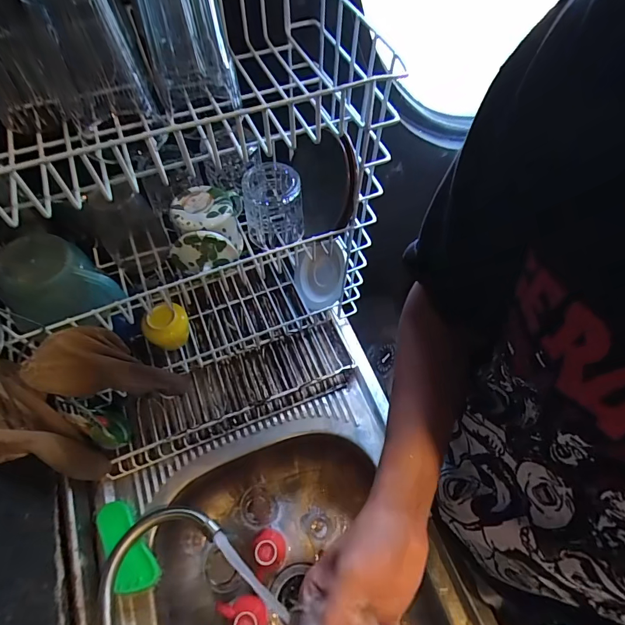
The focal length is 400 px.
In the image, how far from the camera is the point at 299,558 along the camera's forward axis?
676 mm

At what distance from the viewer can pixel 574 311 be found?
0.213m

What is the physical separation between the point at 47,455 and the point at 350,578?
1.279 feet

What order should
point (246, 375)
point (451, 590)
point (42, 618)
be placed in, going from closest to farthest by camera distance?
point (42, 618)
point (451, 590)
point (246, 375)

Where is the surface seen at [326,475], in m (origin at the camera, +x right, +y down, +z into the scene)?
(0.027, 0.304, 0.741)

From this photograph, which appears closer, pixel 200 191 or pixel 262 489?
pixel 200 191

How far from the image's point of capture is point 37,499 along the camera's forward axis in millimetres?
500

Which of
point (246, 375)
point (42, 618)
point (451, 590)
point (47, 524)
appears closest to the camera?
point (42, 618)

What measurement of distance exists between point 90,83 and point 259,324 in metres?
0.450

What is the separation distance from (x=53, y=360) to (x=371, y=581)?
404 millimetres

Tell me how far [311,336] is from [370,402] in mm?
160

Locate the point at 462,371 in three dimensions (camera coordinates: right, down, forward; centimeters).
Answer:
(15.4, 6.0, 40.8)

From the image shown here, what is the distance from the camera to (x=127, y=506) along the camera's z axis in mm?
573

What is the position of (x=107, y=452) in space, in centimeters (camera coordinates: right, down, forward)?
(-30.9, 21.2, 60.1)

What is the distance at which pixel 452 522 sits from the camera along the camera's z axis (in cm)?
37.8

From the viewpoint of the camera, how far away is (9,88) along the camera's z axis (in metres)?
0.360

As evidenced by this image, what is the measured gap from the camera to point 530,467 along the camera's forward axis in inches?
11.85

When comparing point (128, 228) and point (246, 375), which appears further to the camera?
point (246, 375)

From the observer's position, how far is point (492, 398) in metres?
0.346

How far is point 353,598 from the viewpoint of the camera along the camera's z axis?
0.283 meters

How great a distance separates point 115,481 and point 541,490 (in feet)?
1.896

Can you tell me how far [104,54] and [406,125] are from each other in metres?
0.528
